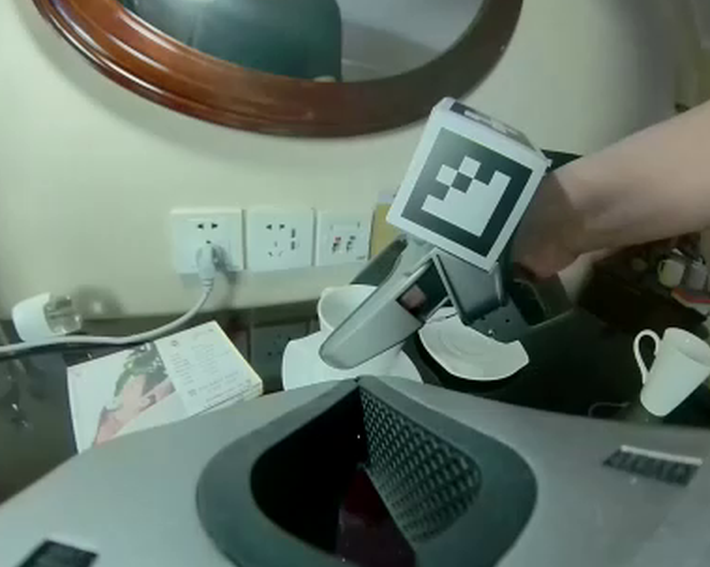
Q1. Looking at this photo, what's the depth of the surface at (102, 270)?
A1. 29.5 centimeters

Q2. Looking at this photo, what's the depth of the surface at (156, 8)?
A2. 17.5 centimeters

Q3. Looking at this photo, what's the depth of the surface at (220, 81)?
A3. 23.8 centimeters

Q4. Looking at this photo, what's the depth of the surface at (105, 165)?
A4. 24.4 centimeters

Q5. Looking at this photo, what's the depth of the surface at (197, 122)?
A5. 26.8 centimeters

